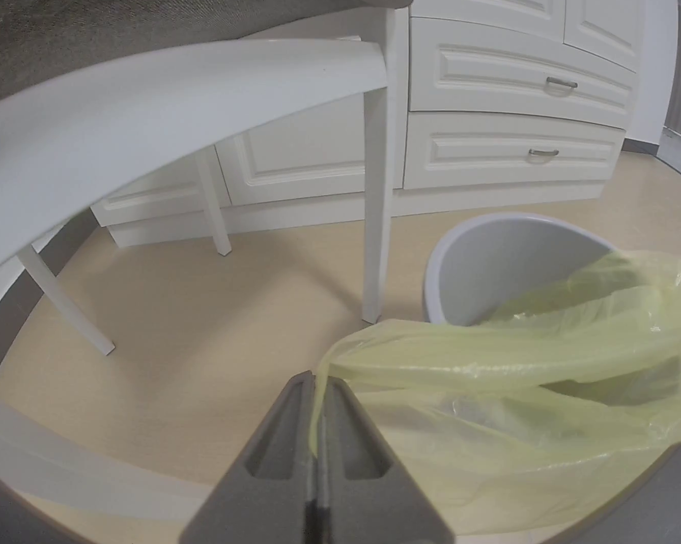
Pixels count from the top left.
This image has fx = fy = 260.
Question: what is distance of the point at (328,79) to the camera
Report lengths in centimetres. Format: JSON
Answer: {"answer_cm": 12.6}

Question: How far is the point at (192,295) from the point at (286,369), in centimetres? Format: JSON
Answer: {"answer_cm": 25.9}

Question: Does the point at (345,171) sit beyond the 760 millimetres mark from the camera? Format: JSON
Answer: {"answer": false}

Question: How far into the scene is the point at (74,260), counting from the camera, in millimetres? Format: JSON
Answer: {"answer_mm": 567}

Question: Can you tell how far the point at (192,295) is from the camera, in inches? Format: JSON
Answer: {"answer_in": 19.1}

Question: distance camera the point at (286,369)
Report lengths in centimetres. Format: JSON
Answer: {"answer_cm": 37.8}

